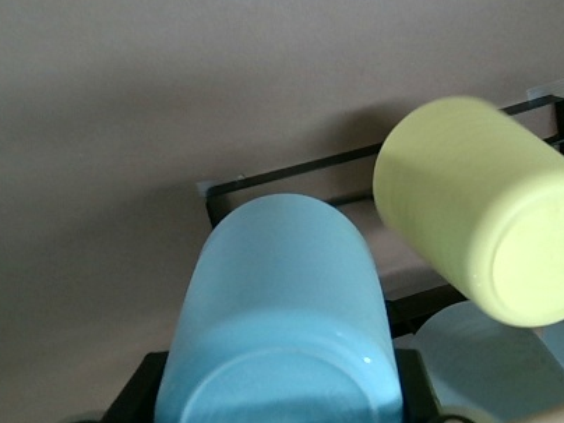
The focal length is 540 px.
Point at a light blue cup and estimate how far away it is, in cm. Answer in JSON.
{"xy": [278, 404], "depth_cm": 11.9}
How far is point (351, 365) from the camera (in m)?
0.120
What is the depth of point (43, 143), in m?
0.296
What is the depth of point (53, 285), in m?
0.320
